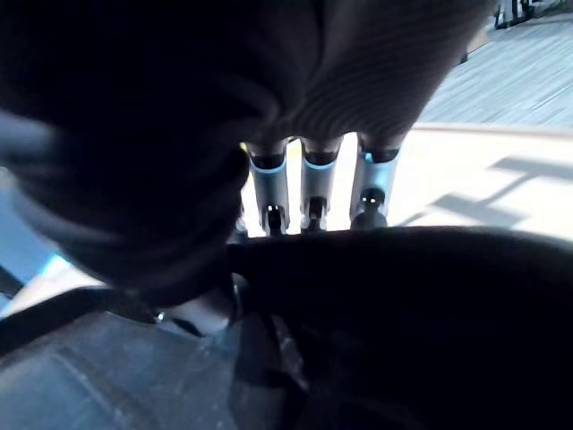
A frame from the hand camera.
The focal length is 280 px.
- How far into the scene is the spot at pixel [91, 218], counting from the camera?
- 0.066 m
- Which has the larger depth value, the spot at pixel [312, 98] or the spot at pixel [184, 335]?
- the spot at pixel [184, 335]
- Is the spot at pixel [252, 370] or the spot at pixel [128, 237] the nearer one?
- the spot at pixel [128, 237]
